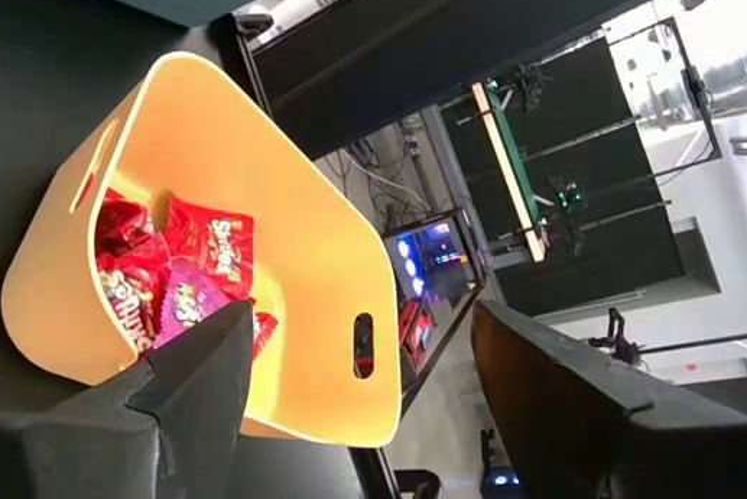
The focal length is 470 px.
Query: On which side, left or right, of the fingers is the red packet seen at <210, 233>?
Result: left
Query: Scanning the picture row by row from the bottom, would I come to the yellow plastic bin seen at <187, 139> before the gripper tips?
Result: no
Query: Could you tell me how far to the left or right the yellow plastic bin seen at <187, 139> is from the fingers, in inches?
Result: 4.1 inches to the left
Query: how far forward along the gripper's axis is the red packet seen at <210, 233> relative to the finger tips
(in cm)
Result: 24.3 centimeters
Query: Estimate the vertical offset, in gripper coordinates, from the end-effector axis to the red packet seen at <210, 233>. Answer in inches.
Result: 2.6 inches down
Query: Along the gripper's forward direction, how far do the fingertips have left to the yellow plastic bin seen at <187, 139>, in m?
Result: 0.242 meters
